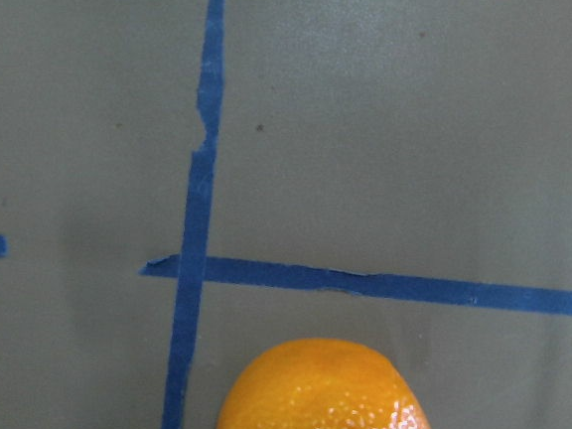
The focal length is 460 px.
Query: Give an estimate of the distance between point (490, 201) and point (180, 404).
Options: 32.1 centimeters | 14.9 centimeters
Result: 14.9 centimeters
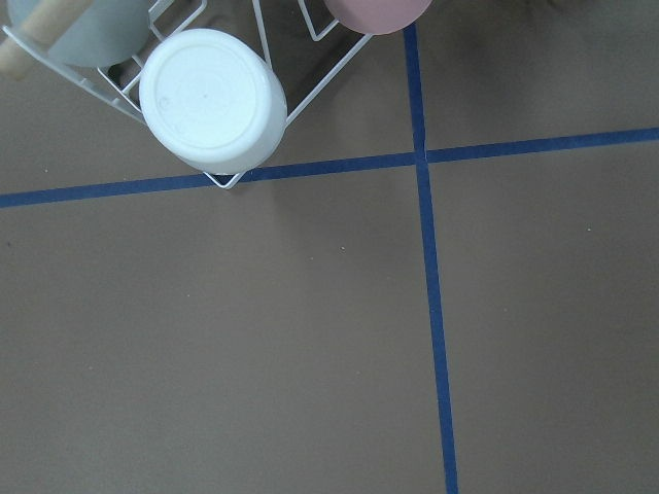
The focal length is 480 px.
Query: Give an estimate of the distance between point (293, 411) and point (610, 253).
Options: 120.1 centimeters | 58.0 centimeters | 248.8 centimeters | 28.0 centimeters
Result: 28.0 centimeters
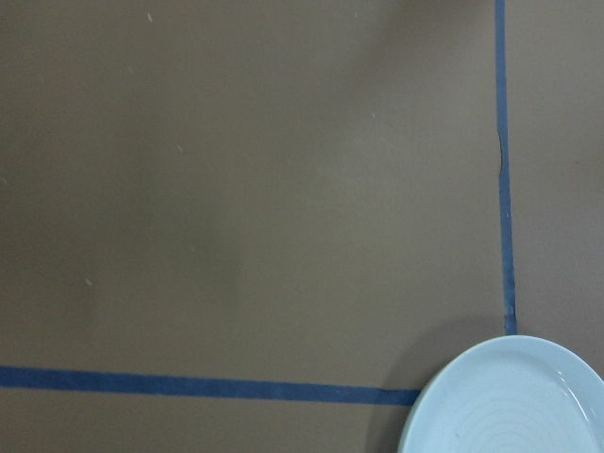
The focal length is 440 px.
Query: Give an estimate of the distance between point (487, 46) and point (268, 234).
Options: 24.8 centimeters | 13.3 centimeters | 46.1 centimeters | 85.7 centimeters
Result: 24.8 centimeters
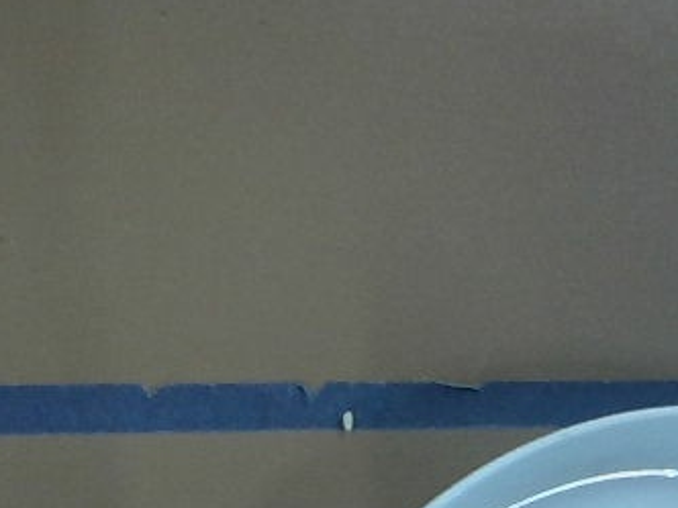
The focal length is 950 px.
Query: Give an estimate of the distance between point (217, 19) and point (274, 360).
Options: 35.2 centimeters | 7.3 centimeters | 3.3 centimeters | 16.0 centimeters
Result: 7.3 centimeters
